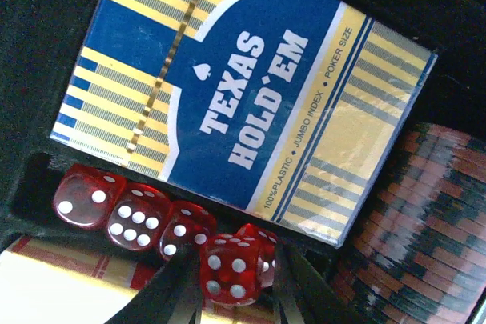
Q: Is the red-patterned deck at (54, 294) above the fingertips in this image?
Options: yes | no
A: no
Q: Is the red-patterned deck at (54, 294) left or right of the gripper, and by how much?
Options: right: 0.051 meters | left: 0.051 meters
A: left: 0.051 meters
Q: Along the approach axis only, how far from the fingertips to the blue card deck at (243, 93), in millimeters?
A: 11 millimeters
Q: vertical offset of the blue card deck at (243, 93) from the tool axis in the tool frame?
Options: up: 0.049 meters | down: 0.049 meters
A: up: 0.049 meters
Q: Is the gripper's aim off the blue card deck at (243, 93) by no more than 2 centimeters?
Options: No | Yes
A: No
